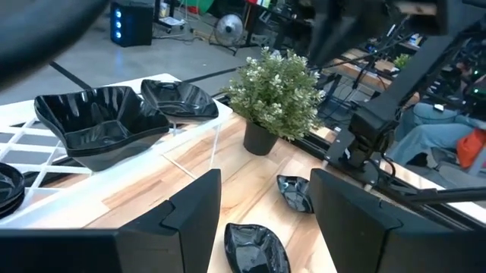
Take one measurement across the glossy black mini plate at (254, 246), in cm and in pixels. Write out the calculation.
Real size ≈ 8.0 cm
Edge pixels: (225, 247), (283, 247)
Apparent size = 283 - 225 = 58 px
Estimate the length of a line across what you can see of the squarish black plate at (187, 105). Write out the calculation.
Real size ≈ 8.2 cm
Edge pixels: (147, 100), (216, 104)
Apparent size = √((216 - 147)² + (104 - 100)²) = 69 px
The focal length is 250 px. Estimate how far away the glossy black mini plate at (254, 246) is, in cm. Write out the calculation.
Depth = focal length × real size / apparent size = 250 × 8.0 / 58 = 34.5 cm
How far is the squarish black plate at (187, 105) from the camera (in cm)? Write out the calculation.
Depth = focal length × real size / apparent size = 250 × 8.2 / 69 = 29.7 cm
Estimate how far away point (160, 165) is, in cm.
44.6
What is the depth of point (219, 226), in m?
0.38
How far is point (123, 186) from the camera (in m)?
0.39
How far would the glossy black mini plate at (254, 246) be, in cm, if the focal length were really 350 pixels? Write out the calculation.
Depth = focal length × real size / apparent size = 350 × 8.0 / 58 = 48.3 cm
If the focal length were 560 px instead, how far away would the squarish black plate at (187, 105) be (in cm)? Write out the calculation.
Depth = focal length × real size / apparent size = 560 × 8.2 / 69 = 66.6 cm
